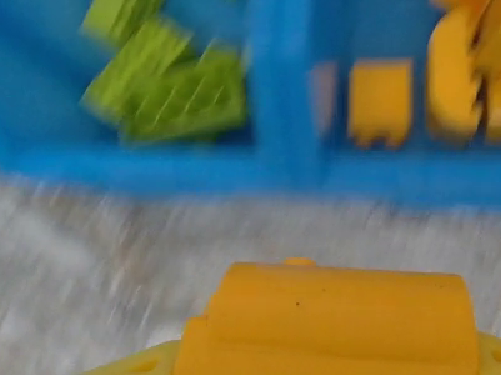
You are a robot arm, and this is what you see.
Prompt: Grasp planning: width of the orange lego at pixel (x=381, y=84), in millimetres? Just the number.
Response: 33

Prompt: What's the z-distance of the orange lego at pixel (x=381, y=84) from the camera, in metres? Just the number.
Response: 0.260

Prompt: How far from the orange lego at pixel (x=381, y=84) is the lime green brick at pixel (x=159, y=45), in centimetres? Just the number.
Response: 13.0

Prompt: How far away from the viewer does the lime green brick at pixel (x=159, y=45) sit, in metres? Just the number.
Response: 0.282

